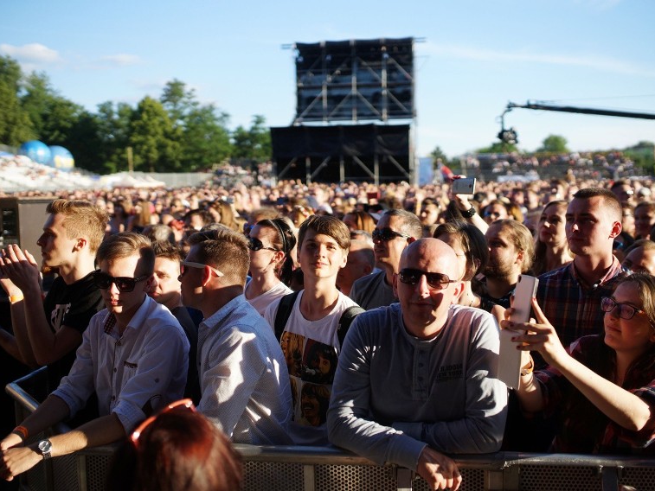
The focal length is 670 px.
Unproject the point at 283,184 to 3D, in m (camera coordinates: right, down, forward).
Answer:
(-2.09, -2.88, 31.43)

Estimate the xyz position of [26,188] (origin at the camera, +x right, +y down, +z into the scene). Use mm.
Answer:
(-19257, -3681, 42419)

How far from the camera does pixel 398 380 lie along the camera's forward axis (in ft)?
8.37

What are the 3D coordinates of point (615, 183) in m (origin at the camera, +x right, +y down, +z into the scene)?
(4.27, -0.92, 9.89)

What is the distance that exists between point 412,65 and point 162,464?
126ft

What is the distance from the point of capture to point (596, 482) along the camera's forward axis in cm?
235

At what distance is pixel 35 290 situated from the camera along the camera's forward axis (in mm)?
3672

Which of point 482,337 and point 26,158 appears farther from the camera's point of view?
point 26,158

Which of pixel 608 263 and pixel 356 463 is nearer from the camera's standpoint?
pixel 356 463

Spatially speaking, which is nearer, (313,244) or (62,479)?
(62,479)

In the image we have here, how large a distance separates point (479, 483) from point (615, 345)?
31.1 inches

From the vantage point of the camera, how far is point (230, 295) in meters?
3.05

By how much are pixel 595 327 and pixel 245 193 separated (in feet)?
40.5

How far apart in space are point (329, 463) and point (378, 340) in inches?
19.7

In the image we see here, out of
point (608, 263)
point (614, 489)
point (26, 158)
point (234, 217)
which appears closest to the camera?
point (614, 489)

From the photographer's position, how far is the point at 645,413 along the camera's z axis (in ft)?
7.80

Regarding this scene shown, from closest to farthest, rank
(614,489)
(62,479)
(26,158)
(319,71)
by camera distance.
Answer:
(614,489)
(62,479)
(319,71)
(26,158)

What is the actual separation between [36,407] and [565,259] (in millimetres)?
4161

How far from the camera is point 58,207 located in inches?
160

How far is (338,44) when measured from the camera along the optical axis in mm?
38661

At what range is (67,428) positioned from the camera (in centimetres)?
281

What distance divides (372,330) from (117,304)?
1.28 m

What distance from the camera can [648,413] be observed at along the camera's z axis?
7.83 feet
